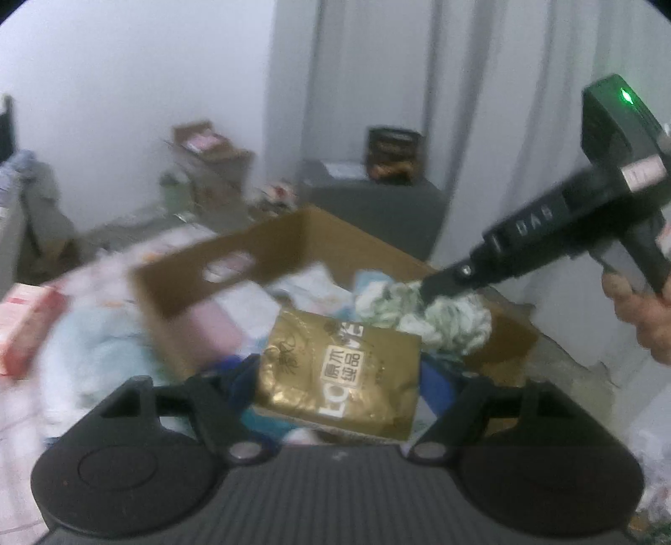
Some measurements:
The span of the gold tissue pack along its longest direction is 65 mm.
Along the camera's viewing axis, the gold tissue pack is 120 mm out.
